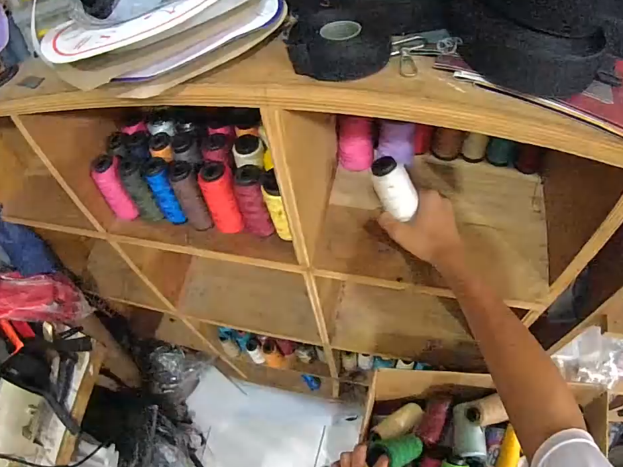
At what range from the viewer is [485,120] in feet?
0.93

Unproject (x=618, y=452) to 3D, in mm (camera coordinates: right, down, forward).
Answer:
(1115, 790, 1041)

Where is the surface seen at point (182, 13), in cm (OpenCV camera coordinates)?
(-10.3, -17.1, 27.8)

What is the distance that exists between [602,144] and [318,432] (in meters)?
1.38

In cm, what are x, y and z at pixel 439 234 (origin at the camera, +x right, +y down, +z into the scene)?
(15.6, 0.0, 48.8)

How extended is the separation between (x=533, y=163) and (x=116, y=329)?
1281 mm

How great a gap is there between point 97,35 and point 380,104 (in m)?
0.24

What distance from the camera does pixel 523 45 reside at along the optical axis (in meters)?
0.26

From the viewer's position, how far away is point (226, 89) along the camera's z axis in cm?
31.5

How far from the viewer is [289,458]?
1.33 m

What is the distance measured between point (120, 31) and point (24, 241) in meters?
0.72

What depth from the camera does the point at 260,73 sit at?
30.9cm

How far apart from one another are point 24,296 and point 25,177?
0.27m

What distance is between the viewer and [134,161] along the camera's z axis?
53.7 centimetres

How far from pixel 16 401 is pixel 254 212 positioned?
0.67m

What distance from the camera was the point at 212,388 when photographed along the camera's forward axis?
1.51 m

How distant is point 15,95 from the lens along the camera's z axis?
1.277 feet

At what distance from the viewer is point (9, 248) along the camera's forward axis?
2.471 ft
